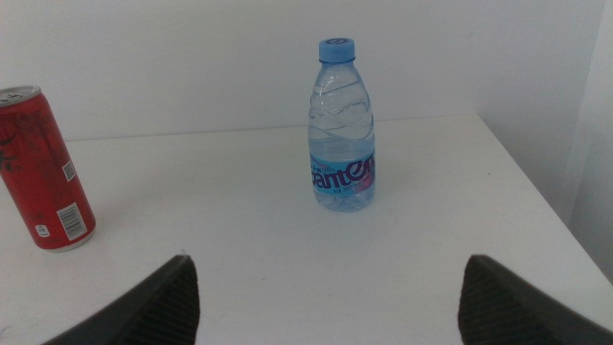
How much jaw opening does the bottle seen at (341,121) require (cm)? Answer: 6.0 cm.
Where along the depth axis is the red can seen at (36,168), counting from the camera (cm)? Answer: 37.7 cm.
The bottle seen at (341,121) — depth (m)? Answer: 0.391 m.
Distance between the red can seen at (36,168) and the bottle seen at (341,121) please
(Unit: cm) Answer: 26.9 cm.
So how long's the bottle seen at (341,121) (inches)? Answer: 6.5 in.
